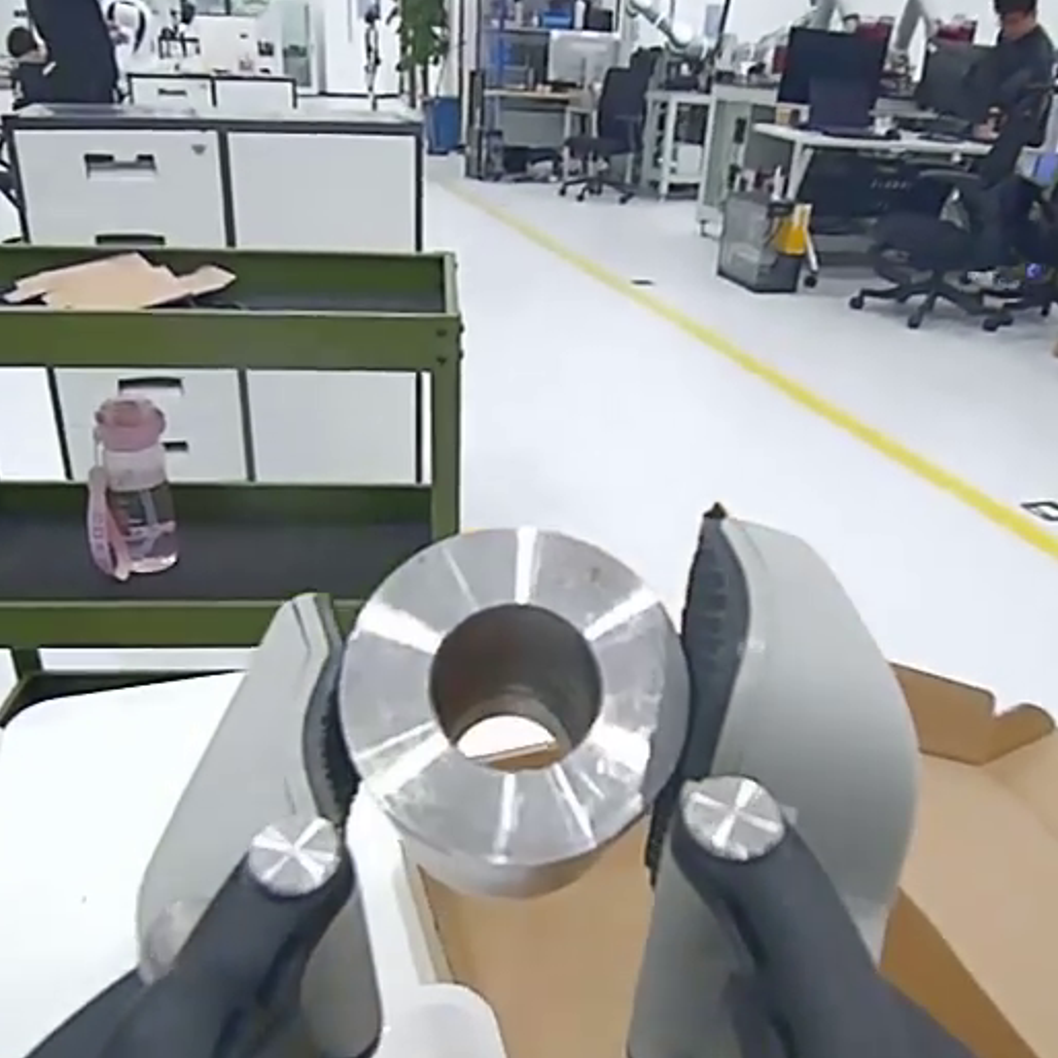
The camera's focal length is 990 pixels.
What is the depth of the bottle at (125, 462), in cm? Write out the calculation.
True span ≈ 21.5 cm
Edge pixels: (120, 396), (136, 574)
Span in pixels = √((136 - 120)² + (574 - 396)²) = 179 px
Depth = focal length · true span / span in pixels = 990 · 21.5 / 179 = 118.9 cm
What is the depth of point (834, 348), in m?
3.62
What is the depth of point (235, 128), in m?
1.69
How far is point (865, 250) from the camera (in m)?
4.58
